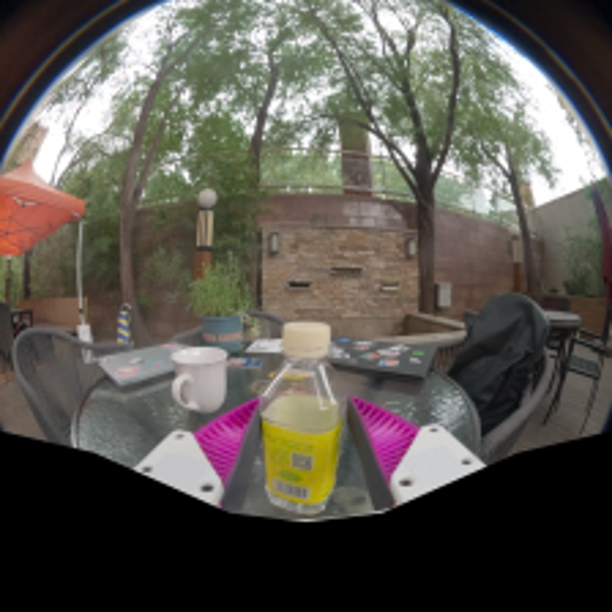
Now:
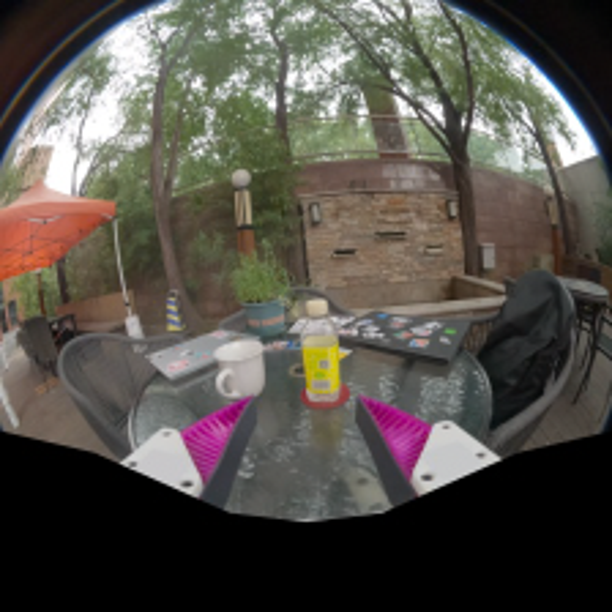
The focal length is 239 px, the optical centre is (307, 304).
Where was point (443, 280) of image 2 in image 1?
[397, 317]
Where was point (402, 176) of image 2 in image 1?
[364, 214]
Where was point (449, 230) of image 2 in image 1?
[406, 269]
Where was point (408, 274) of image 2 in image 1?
[361, 310]
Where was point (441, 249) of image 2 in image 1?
[396, 287]
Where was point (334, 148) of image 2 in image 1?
[300, 181]
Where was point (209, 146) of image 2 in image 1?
[181, 163]
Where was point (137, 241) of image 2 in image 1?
[99, 248]
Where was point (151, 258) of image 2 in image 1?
[109, 268]
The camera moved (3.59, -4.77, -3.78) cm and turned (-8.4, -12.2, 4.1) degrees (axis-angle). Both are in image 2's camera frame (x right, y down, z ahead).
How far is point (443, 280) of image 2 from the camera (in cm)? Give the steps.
Same point in image 1: (397, 317)
Lens distortion: too large to triangulate
Depth by eye ≈ 326.7 cm
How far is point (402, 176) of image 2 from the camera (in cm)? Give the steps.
Same point in image 1: (364, 214)
Lens distortion: too large to triangulate
Depth by eye ≈ 298.7 cm
